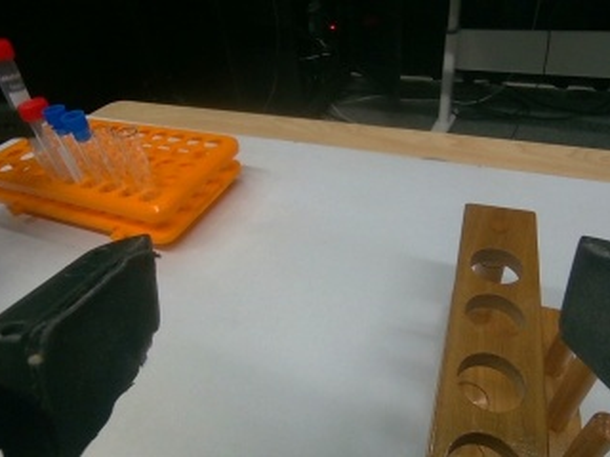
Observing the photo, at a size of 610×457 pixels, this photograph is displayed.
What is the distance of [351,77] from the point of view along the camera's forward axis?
86.37 inches

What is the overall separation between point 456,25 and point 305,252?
146.5cm

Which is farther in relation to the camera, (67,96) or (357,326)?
(67,96)

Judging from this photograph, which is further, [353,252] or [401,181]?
[401,181]

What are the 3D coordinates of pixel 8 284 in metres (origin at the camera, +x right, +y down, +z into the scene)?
(-0.242, 0.046, 0.343)

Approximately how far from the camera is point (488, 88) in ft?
6.39

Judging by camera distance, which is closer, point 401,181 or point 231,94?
point 401,181

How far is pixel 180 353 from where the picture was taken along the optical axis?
0.27 m

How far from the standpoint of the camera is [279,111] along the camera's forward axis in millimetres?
1668

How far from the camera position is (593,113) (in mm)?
1685

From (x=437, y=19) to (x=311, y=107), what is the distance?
2.373 ft

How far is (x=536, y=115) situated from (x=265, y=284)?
1828mm

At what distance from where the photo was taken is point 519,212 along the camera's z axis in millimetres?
209

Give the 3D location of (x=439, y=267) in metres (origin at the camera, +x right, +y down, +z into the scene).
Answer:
(0.099, 0.029, 0.302)

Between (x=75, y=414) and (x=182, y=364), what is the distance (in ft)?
0.71

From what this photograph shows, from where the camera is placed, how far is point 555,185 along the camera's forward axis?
360 millimetres

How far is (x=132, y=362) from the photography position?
0.254 ft
